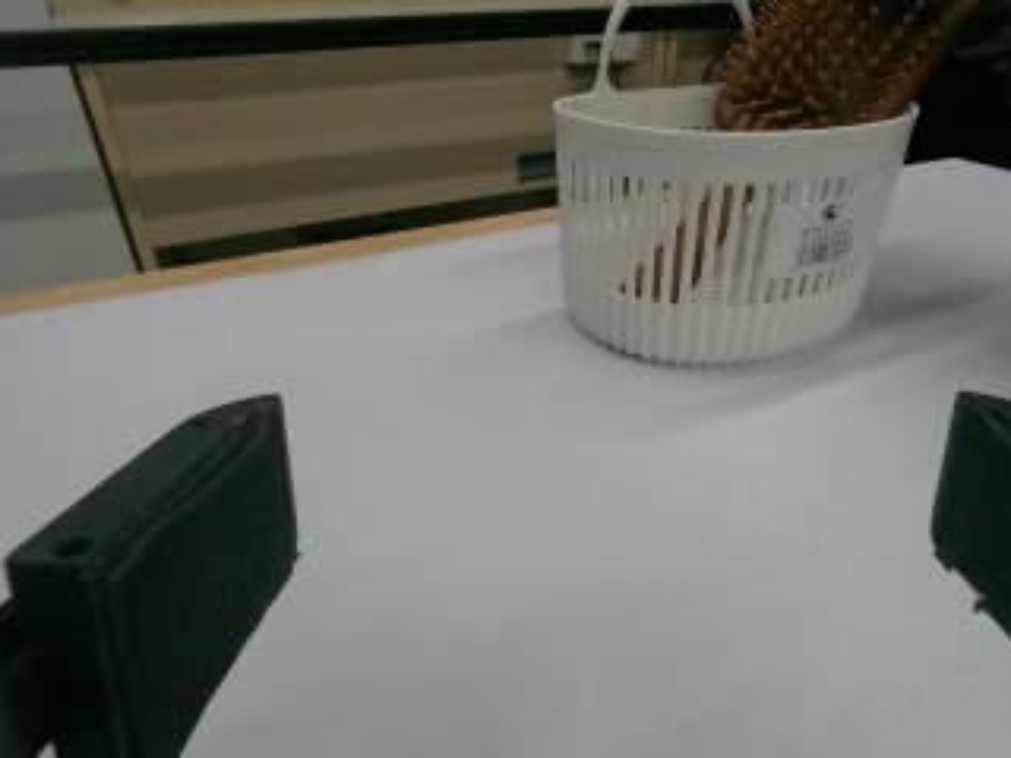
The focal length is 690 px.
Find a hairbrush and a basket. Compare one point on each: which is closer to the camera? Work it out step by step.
Hairbrush: pixel (832, 55), depth ≈ 30.0 cm
Basket: pixel (728, 238), depth ≈ 26.7 cm
Compare the depths: 26.7 < 30.0
Closer to the camera: basket
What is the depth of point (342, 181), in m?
1.41
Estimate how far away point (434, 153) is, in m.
1.47
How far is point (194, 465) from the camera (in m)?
0.07
